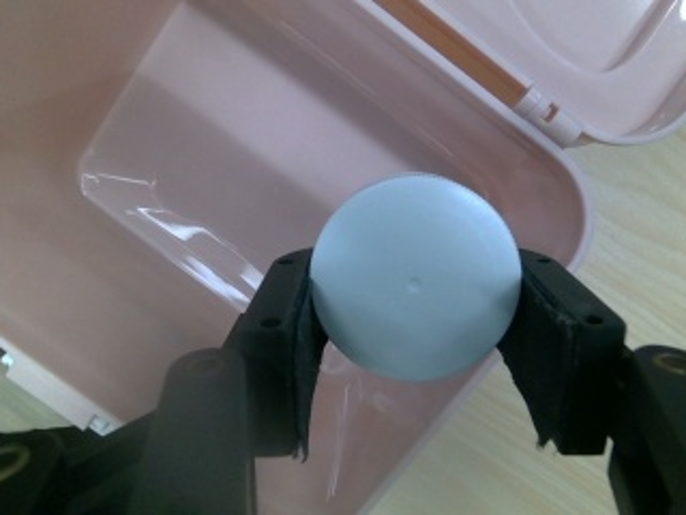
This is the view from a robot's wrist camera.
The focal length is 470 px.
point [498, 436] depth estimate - 28cm.
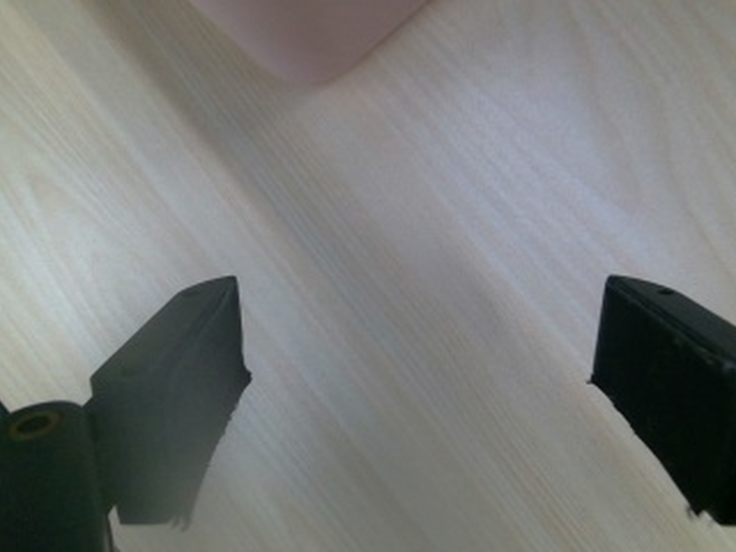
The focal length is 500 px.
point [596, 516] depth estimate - 19cm.
